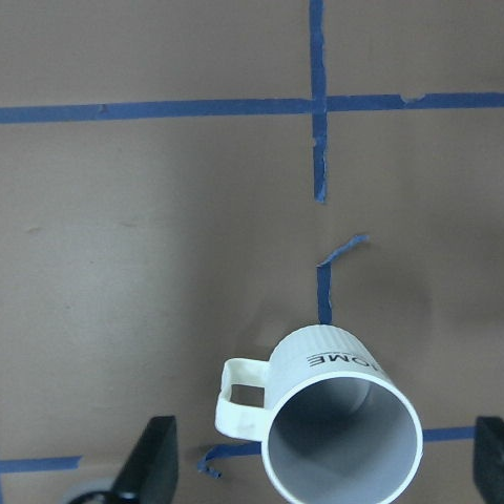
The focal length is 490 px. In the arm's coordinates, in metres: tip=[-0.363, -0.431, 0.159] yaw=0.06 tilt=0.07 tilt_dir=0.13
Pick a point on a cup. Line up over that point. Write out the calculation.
Cup: pixel (338, 433)
Spot straight below the gripper: (286, 309)
Gap right in the picture ≈ 0.033 m
Gap up in the picture ≈ -0.082 m
Picture right, in the arm's axes = (cos(yaw), sin(yaw)) = (cos(0.06), sin(0.06)) = (0.998, 0.060)
Picture up, in the arm's axes = (-sin(yaw), cos(yaw)) = (-0.060, 0.998)
Move = gap right × picture right + gap up × picture up = 0.033 × (0.998, 0.060) + (-0.082) × (-0.060, 0.998) = (0.038, -0.080) m
New position = tip + move = (-0.363, -0.431) + (0.038, -0.080) = (-0.325, -0.511) m
Length of the move = √(0.038² + (-0.080)²) = 0.089 m
Lined up before the move (within 0.02 m)? 0.089 ≥ 0.02, so no
